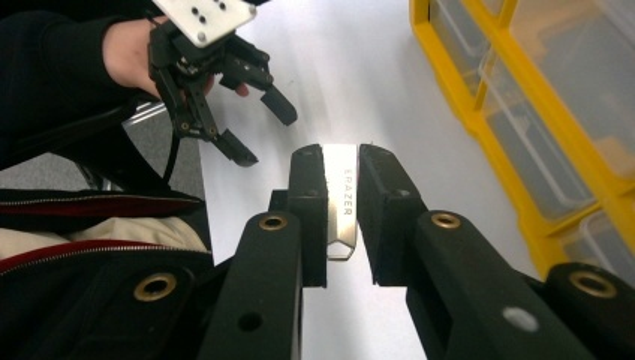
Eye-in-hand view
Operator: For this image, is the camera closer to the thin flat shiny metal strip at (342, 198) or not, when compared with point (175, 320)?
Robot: no
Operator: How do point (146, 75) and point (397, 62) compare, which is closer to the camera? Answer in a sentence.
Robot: Point (146, 75) is closer to the camera.
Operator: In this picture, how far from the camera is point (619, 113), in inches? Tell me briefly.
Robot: Depth: 5.8 inches.
